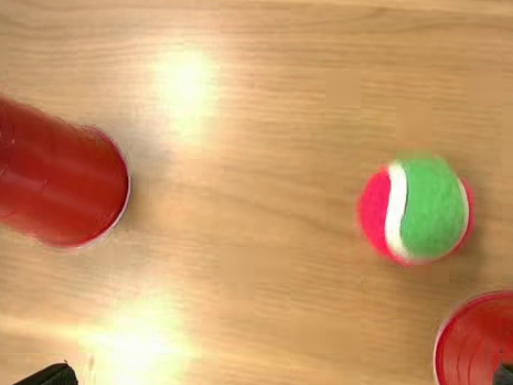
30 mm wide hole, the ball seen at column 415, row 209 pass or not
No

From the camera, how far is the ball seen at column 415, row 209?
About 234 mm.

